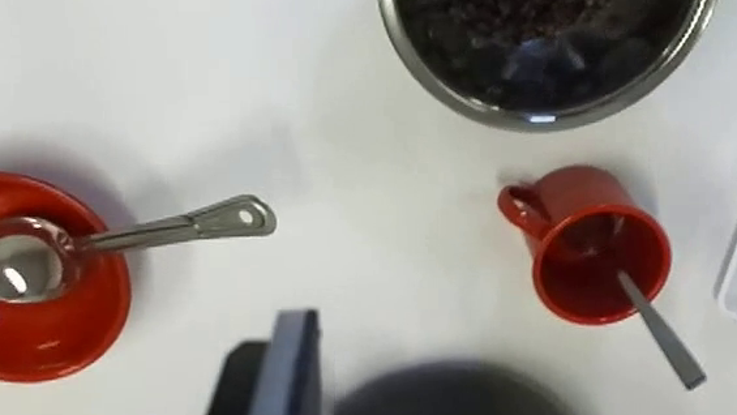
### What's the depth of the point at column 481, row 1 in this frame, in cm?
60.6cm

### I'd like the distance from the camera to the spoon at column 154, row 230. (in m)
0.603m

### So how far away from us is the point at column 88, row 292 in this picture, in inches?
27.0in

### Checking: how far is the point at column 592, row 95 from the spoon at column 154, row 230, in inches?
11.2in

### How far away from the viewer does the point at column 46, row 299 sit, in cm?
67.8cm

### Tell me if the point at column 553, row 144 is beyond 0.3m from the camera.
yes

